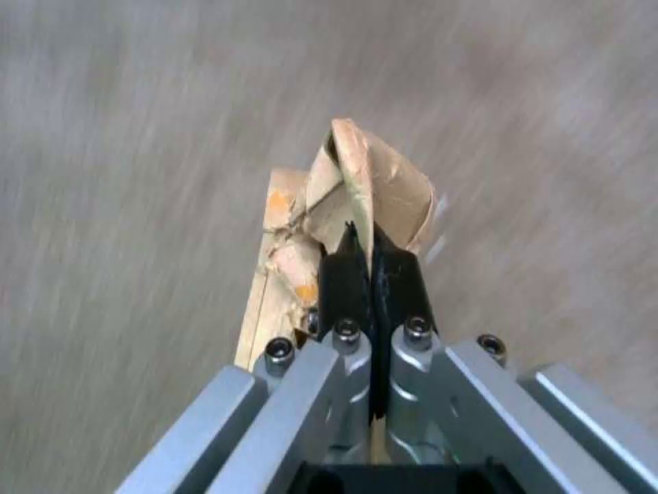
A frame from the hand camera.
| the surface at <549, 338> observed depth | 10.3 inches |
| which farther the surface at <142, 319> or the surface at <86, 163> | The surface at <86, 163> |
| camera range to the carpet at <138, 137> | 11.8 inches |
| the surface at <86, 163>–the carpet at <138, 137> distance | 1.7 inches |
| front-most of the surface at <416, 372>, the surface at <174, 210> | The surface at <416, 372> |
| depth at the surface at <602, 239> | 11.9 inches |
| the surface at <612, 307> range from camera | 10.9 inches |
